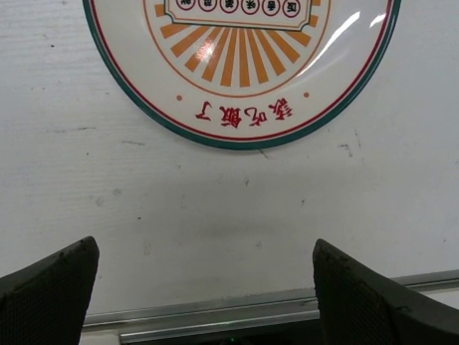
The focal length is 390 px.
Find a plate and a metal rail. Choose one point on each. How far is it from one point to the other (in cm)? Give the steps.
Plate: at (240, 40), depth ≈ 26.1 cm
Metal rail: at (280, 308), depth ≈ 35.5 cm
Difference across the image ≈ 20.9 cm
Depth difference = 35.5 - 26.1 = 9.4 cm
Straight-line distance = sqrt(difference across the image^2 + depth difference^2) = sqrt(20.9^2 + 9.4^2) = 22.9 cm
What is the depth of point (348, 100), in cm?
26.9
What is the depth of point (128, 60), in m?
0.24
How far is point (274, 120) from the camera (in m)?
0.27
